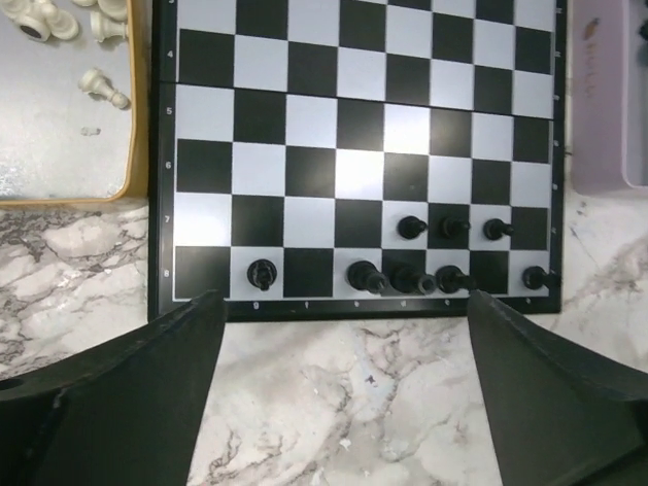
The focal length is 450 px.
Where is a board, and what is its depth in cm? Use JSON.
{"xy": [361, 109], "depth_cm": 28.7}
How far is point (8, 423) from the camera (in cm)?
5.8
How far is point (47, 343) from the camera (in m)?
0.261
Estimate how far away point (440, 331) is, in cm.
32.3
